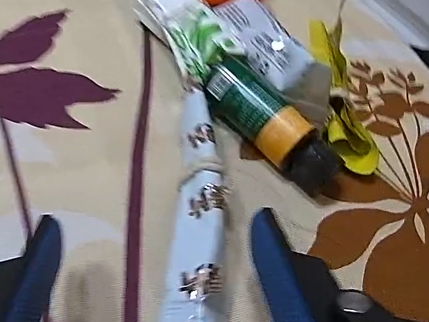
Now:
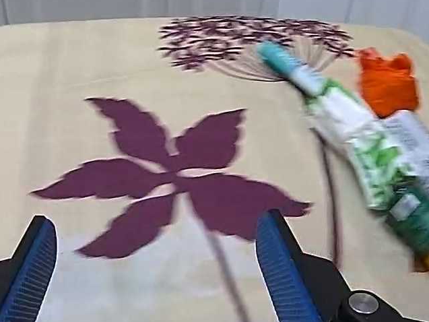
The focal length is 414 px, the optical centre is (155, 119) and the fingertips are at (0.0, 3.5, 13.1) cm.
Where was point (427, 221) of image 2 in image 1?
[247, 97]
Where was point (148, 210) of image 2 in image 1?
out of view
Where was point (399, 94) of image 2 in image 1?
out of view
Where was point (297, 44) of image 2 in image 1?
out of view
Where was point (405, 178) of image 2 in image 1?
[227, 55]
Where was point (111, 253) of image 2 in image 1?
out of view
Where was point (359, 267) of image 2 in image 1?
[169, 151]
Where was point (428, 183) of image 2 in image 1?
[258, 61]
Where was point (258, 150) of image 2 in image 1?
[74, 44]
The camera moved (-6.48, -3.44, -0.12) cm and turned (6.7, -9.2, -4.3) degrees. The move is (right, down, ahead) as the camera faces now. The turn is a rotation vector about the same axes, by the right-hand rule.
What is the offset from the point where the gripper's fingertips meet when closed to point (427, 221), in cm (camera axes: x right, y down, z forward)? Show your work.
Match in image 1: (247, 97)
Lens distortion: too large to triangulate
Depth by eye ≈ 16.3 cm
Right of the camera ≈ 13.1 cm
Down from the camera ≈ 4.9 cm
From the fingertips = (right, down, depth) − fingertips = (13.1, 4.9, 16.3) − (0.0, 3.5, 13.1) = (13.1, 1.4, 3.2) cm
If I closed now, would that point be between the fingertips? no
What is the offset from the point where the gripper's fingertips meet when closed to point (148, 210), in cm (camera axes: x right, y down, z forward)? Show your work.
Match in image 1: out of view, so can't triangulate
Depth by eye ≈ 19.6 cm
Right of the camera = (x − centre x) × depth / focal length = (148 − 155) × 19.6 / 414 = -0.3 cm
Down from the camera = (y − centre y) × depth / focal length = (210 − 119) × 19.6 / 414 = 4.3 cm
From the fingertips = (right, down, depth) − fingertips = (-0.3, 4.3, 19.6) − (0.0, 3.5, 13.1) = (-0.3, 0.8, 6.5) cm
If I closed now, would that point be between the fingertips? no
